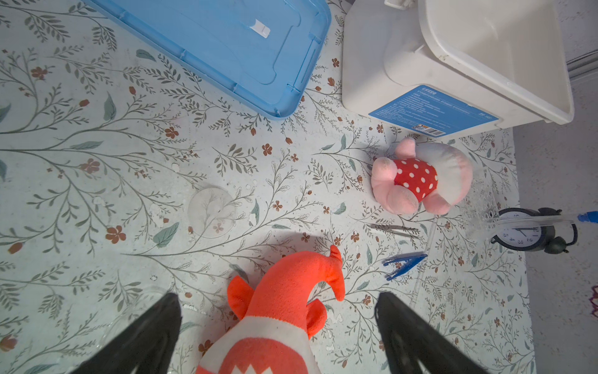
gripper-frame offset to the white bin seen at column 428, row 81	right by 194 mm, up by 79 mm, forward by 233 mm
